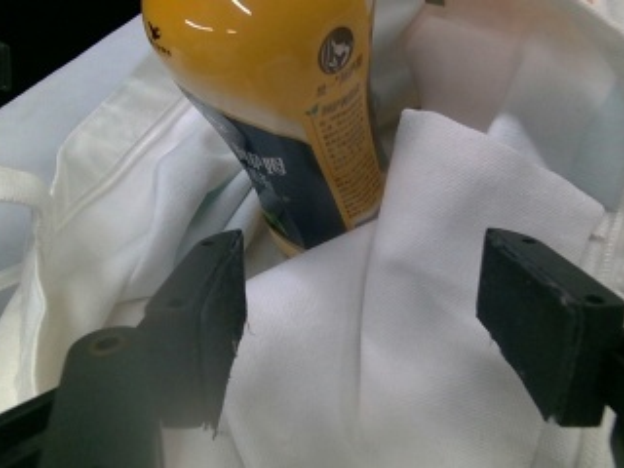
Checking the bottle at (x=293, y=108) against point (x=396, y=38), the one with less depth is the bottle at (x=293, y=108).
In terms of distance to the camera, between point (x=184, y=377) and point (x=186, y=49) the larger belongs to point (x=186, y=49).
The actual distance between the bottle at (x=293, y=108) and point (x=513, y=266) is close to 0.06 m.
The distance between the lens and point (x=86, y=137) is 0.21 m.
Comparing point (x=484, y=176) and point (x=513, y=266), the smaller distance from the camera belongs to point (x=513, y=266).
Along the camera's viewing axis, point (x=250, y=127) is 0.11 m out.
